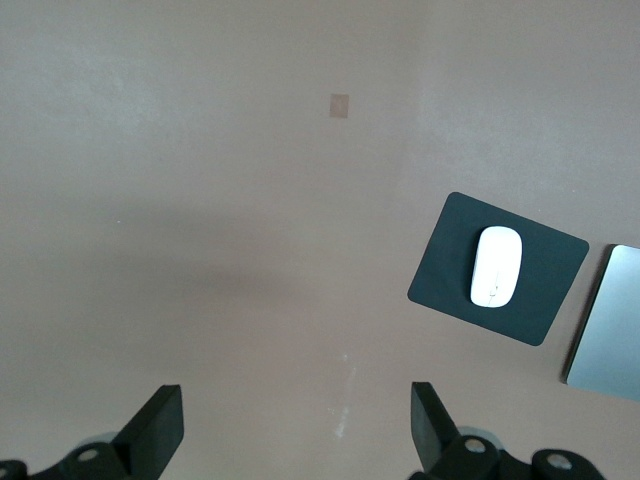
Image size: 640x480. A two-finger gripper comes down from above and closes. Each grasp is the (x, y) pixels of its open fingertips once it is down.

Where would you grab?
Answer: [[461, 260], [523, 270]]

